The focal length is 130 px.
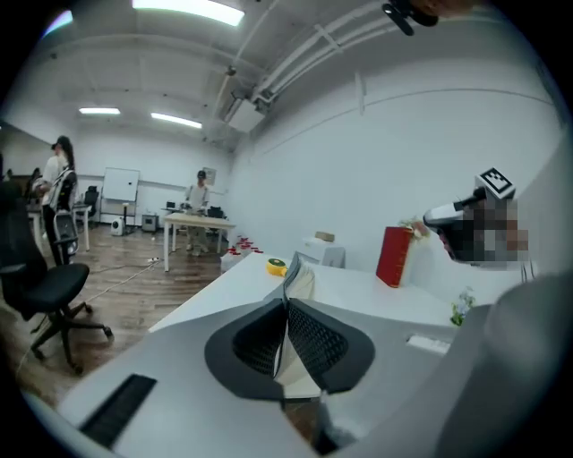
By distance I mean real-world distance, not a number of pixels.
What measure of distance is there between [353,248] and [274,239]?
1.091m

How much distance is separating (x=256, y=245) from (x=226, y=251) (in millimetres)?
1185

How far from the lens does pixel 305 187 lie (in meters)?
1.456

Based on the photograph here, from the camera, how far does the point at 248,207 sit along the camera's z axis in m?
2.622

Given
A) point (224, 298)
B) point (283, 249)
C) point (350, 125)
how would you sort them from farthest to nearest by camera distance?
point (283, 249) → point (350, 125) → point (224, 298)

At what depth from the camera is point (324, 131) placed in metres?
1.281

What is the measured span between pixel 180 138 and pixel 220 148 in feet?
4.286

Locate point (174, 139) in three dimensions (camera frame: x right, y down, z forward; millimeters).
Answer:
(-3313, -2678, 2859)

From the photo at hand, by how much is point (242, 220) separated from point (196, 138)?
10.596 feet

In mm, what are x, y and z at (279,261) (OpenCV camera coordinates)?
(-29, 127, 534)

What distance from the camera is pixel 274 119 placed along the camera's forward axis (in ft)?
7.281

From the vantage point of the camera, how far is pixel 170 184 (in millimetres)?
3167

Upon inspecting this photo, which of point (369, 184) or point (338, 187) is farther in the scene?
point (338, 187)

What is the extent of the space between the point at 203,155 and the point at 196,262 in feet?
11.232

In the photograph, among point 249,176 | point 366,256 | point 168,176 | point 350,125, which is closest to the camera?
point 366,256

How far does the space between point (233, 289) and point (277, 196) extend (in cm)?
163.7

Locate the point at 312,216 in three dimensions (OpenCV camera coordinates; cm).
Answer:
(25.3, -14.2, 136.1)

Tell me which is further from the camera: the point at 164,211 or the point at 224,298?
the point at 164,211

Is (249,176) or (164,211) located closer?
(249,176)

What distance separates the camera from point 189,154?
10.743 feet

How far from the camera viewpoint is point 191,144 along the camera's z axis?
3.225 m

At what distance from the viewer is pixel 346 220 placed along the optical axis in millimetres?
1071

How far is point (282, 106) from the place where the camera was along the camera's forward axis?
2.033 m
